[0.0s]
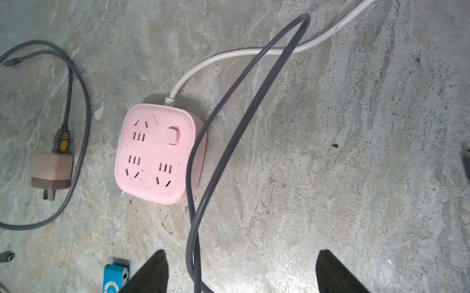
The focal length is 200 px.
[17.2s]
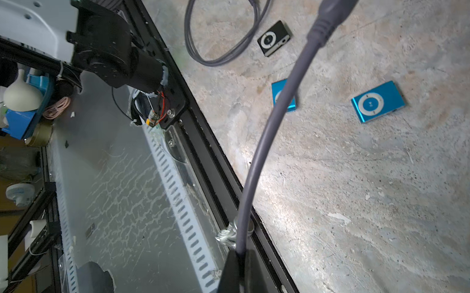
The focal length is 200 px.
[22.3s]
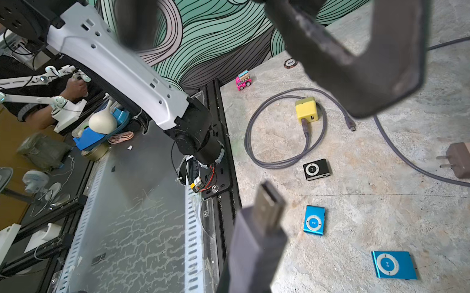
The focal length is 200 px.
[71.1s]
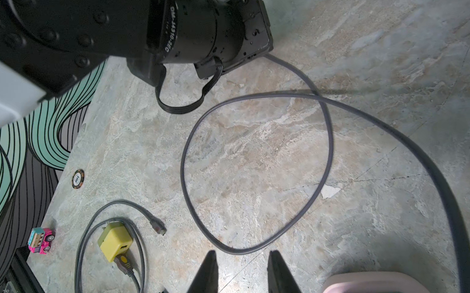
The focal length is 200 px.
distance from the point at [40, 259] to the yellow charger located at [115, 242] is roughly 27.8 centimetres
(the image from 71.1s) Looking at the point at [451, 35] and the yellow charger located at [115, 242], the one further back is the yellow charger located at [115, 242].
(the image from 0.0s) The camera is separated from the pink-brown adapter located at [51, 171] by 28.1 centimetres.
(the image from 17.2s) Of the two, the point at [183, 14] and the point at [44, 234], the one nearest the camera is the point at [183, 14].
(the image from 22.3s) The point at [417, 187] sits 28.9 centimetres from the camera.
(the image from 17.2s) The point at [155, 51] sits 41.7 centimetres from the camera.
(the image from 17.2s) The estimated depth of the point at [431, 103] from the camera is 19.5 centimetres.
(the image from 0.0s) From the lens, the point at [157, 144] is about 22.7 centimetres away.
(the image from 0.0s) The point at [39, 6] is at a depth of 36.6 centimetres.
